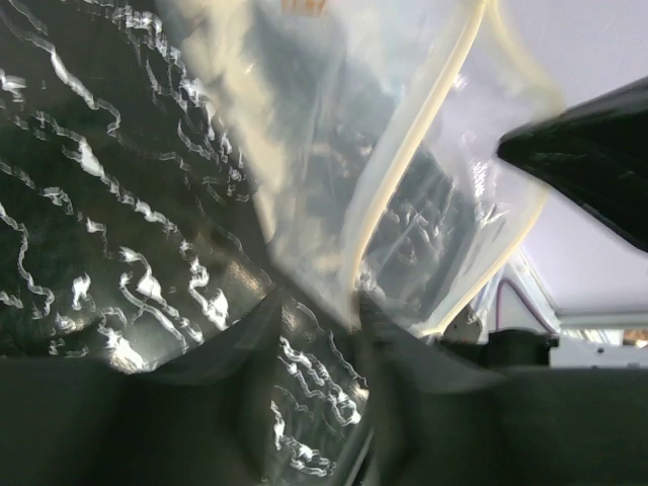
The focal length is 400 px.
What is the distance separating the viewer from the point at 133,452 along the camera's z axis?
0.04m

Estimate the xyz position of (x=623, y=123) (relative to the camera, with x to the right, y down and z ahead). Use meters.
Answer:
(0.112, -0.046, 0.146)

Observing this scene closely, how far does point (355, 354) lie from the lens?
17.18 inches

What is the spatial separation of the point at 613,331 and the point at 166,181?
797 millimetres

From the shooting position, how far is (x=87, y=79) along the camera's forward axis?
317mm

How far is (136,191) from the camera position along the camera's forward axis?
0.32m

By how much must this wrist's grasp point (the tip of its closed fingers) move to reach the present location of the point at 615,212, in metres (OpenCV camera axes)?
(0.125, -0.034, 0.017)

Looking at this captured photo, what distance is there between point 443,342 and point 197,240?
1.138 ft

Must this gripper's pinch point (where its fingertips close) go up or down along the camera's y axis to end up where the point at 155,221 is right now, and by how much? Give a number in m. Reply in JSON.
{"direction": "up", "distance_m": 0.041}

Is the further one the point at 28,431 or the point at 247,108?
the point at 247,108

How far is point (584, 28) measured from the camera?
452 millimetres

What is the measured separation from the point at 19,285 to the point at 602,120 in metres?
0.34

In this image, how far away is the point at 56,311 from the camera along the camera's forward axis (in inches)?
10.88

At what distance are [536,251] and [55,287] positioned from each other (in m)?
0.71

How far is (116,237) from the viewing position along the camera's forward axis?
1.015ft

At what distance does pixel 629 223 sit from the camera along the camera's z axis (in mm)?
163

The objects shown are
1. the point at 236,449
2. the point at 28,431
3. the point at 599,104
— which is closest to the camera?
the point at 28,431

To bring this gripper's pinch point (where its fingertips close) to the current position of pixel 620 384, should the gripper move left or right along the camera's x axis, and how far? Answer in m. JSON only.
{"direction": "right", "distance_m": 0.027}

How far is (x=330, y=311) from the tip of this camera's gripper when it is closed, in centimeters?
28.2

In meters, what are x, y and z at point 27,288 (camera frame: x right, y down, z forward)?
(-0.205, 0.028, 0.269)

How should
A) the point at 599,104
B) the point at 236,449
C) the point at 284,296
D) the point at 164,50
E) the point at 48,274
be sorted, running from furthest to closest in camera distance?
the point at 164,50 > the point at 48,274 > the point at 599,104 > the point at 284,296 > the point at 236,449

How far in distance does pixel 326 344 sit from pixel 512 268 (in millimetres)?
432

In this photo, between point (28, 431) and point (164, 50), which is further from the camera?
point (164, 50)

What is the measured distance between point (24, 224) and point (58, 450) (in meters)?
0.31

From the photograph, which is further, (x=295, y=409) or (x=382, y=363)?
(x=295, y=409)

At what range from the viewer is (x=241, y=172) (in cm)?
39.0

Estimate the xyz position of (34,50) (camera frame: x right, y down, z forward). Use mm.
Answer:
(-222, -150, 298)
